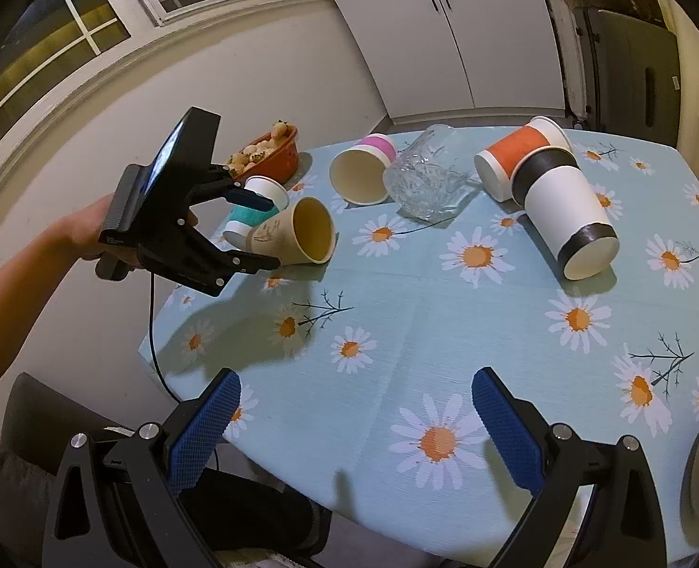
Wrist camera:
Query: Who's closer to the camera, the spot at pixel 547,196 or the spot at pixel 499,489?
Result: spot at pixel 499,489
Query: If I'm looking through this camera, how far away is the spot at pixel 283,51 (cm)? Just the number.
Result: 84.6
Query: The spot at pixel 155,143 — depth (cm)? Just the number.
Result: 57.0
